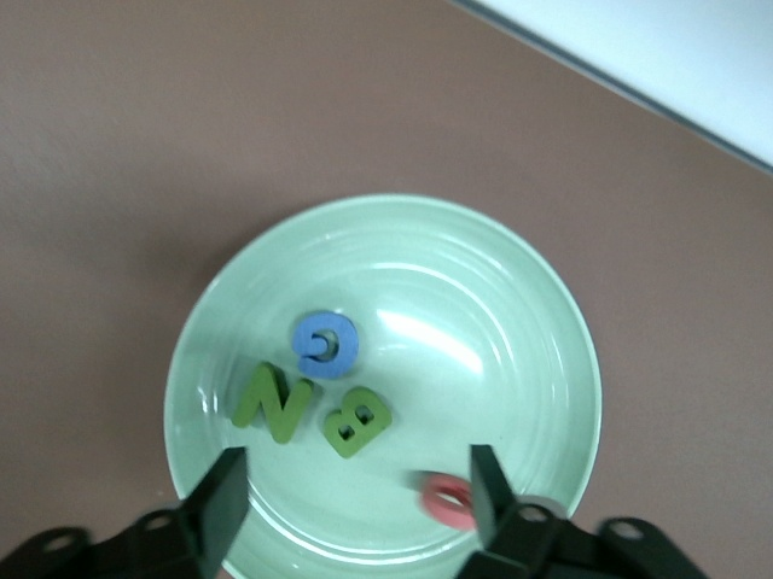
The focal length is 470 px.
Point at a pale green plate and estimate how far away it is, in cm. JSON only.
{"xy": [478, 356], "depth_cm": 22.7}
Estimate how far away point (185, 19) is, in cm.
21.5
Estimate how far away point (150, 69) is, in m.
0.21
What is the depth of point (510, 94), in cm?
23.5
